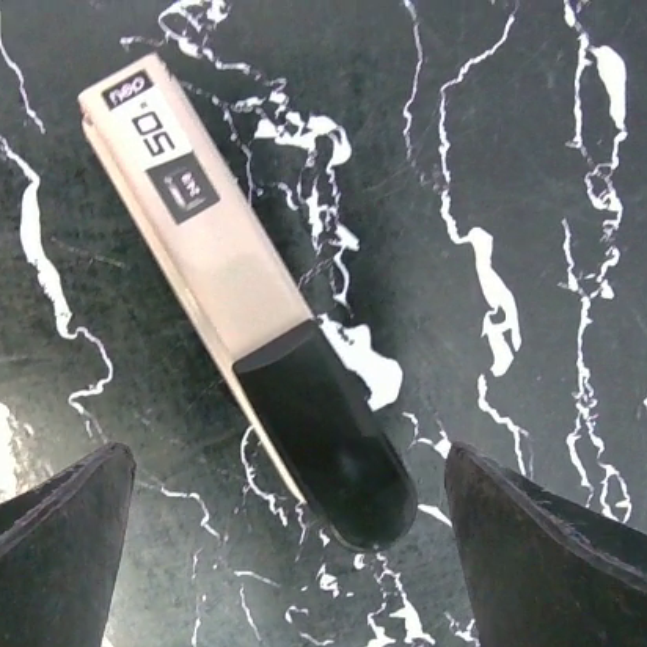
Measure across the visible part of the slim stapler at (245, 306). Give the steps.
Physical size ≈ 14.5 cm
Edge pixels: (110, 76), (386, 544)
Size in pixels = √((386 - 110)² + (544 - 76)²) = 543 px
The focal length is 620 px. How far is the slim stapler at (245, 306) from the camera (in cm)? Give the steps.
Depth = focal length × physical size / size in pixels = 620 × 14.5 / 543 = 16.6 cm
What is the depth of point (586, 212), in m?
0.216
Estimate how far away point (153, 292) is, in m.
0.201
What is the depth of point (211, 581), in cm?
22.3
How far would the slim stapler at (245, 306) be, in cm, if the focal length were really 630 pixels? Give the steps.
Depth = focal length × physical size / size in pixels = 630 × 14.5 / 543 = 16.8 cm
